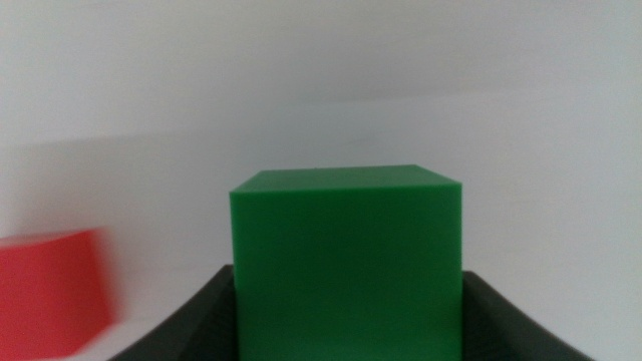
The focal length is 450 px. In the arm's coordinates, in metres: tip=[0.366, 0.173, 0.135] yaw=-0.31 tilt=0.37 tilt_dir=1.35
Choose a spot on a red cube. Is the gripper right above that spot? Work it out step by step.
Red cube: pixel (50, 294)
Where the gripper would land: (346, 300)
Offset right in the picture ≈ -0.123 m
Offset up in the picture ≈ -0.016 m
Picture right, in the arm's axes = (cos(yaw), sin(yaw)) = (cos(-0.31), sin(-0.31)) = (0.952, -0.305)
Picture up, in the arm's axes = (-sin(yaw), cos(yaw)) = (0.305, 0.952)
Move = offset right · picture right + offset up · picture up = -0.123 · (0.952, -0.305) + (-0.016) · (0.305, 0.952) = (-0.122, 0.022) m
New position = tip + move = (0.366, 0.173) + (-0.122, 0.022) = (0.244, 0.195) m
Length of the move = √((-0.122)² + 0.022²) = 0.124 m
Lined up (within 0.02 m)? 0.124 ≥ 0.02, so no
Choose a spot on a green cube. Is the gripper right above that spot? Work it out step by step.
Green cube: pixel (345, 262)
Where the gripper would land: (346, 300)
Offset right in the picture ≈ -0.001 m
Offset up in the picture ≈ 0.010 m
Picture right, in the arm's axes = (cos(yaw), sin(yaw)) = (cos(-0.31), sin(-0.31)) = (0.952, -0.305)
Picture up, in the arm's axes = (-sin(yaw), cos(yaw)) = (0.305, 0.952)
Move = offset right · picture right + offset up · picture up = -0.001 · (0.952, -0.305) + 0.010 · (0.305, 0.952) = (0.002, 0.010) m
New position = tip + move = (0.366, 0.173) + (0.002, 0.010) = (0.368, 0.183) m
Length of the move = √(0.002² + 0.010²) = 0.010 m
Lined up (within 0.02 m)? 0.010 < 0.02, so yes
